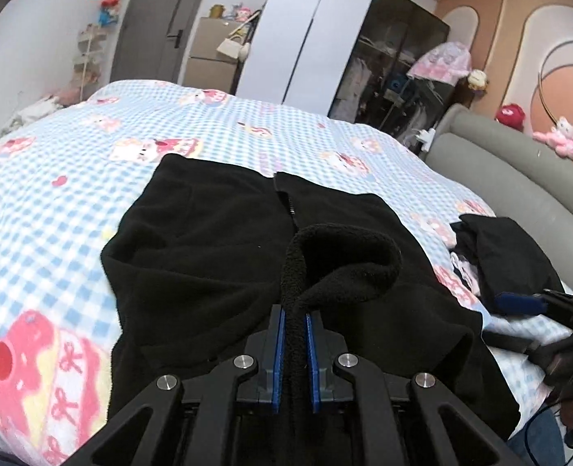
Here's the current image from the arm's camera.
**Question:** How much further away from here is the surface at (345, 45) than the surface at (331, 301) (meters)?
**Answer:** 1.481m.

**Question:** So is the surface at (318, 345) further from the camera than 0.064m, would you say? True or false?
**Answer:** True.

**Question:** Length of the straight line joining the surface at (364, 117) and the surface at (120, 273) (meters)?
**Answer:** 2.235m.

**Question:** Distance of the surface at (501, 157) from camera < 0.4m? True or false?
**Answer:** False.

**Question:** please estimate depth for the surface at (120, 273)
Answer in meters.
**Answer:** 0.218m.

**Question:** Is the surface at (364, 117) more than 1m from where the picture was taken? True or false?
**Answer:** True.

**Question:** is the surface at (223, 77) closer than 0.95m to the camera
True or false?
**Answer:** False.

